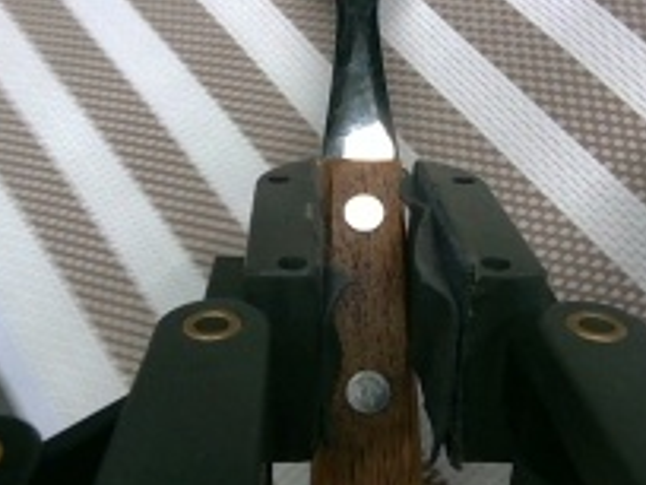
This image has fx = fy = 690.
Could you estimate how far the fork at 356,109 is from the camera?
116mm

Distance of the point at 264,204 from the lens?
97mm

How far away does the point at 565,106 sit from the point where this was shot?
126mm

how far the point at 134,229 from the fork at 356,109
50mm

Who's closer to the camera, the point at 454,404 or the point at 112,80?
the point at 454,404

